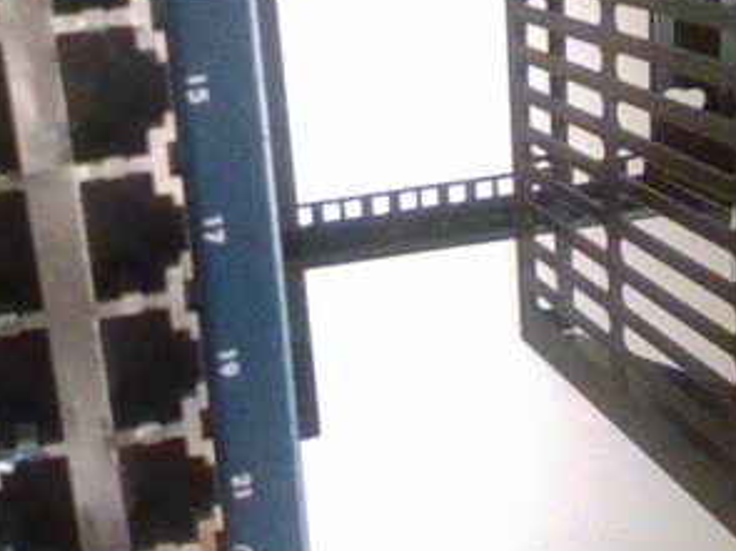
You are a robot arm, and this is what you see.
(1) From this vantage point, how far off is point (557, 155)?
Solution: 55.7 cm
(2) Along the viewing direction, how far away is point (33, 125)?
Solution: 14.3 cm
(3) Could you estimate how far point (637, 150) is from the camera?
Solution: 47.7 cm
